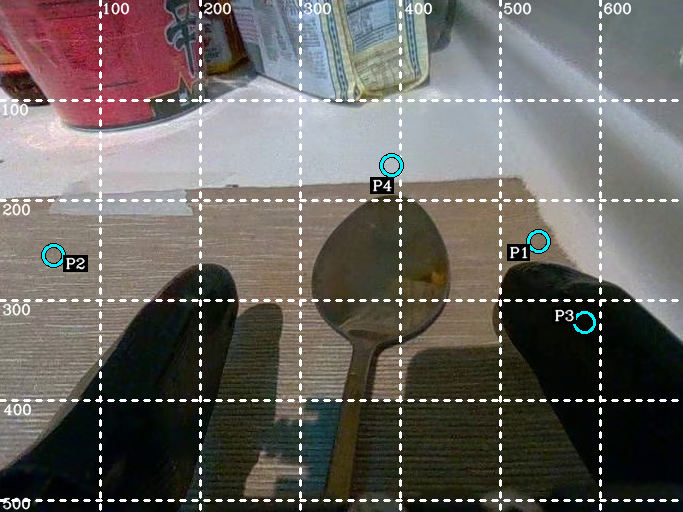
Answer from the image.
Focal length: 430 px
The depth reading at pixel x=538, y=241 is 14.7 centimeters.
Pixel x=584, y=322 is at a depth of 7.3 centimeters.
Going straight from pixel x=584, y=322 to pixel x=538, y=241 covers 7.9 centimeters.
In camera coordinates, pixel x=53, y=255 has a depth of 16.5 centimeters.
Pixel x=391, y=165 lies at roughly 20.3 centimeters from the camera.
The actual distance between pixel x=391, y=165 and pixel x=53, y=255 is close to 14.6 centimeters.
